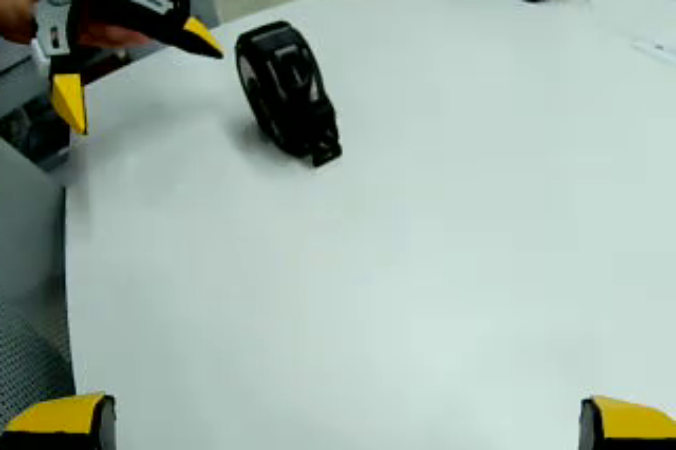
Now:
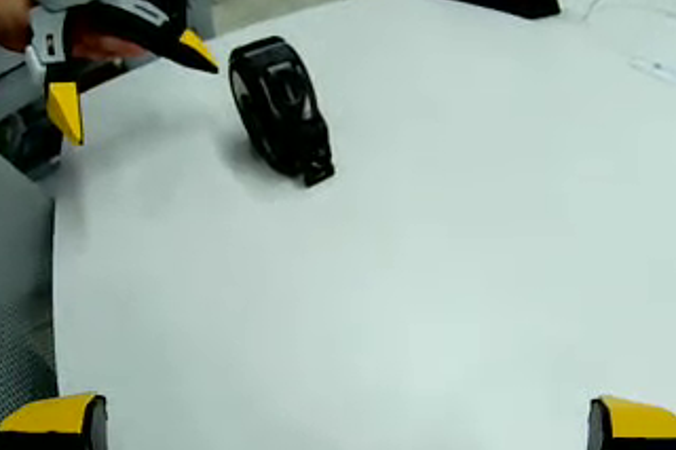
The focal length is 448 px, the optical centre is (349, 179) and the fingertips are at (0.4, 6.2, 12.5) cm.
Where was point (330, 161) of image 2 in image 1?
[337, 141]
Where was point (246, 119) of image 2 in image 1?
[253, 102]
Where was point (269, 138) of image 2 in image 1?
[277, 121]
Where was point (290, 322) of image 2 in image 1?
[299, 303]
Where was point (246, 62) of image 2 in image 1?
[252, 46]
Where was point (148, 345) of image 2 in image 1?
[160, 332]
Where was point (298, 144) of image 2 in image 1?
[306, 126]
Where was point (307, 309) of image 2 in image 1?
[316, 290]
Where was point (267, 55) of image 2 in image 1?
[273, 39]
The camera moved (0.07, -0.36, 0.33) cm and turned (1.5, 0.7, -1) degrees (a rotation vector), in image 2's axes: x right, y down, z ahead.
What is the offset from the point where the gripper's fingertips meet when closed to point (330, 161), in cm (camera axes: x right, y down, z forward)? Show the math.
Match in image 1: (337, 141)
Lens distortion: small
Corrected for the turn = (337, 141) rotated by (-1.5, -0.7, 1) degrees = (332, 153)
Shift in y = 153 - 161 = -8 px, too small to triangulate
Depth by eye ≈ 32.3 cm
Right of the camera = (x - centre x) · depth / focal length = (330 - 349) · 32.3 / 448 = -1.4 cm
Down from the camera = (y - centre y) · depth / focal length = (161 - 179) · 32.3 / 448 = -1.3 cm
From the fingertips = (right, down, depth) - fingertips = (-1.4, -1.3, 32.3) - (0.4, 6.2, 12.5) = (-1.8, -7.5, 19.8) cm
Would closing now pinch that exact spot? no
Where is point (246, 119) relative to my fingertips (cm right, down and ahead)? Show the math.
Match in image 1: (253, 102)
Lens distortion: small
Corrected for the turn = (253, 102) rotated by (-1.5, -0.7, 1) degrees = (249, 112)
Shift in y = 112 - 119 = -7 px, too small to triangulate
Depth by eye ≈ 34.7 cm
Right of the camera ≈ -8.2 cm
Down from the camera ≈ -4.8 cm
From the fingertips = (right, down, depth) - fingertips = (-8.2, -4.8, 34.7) - (0.4, 6.2, 12.5) = (-8.6, -11.0, 22.2) cm
Would closing now pinch that exact spot? no
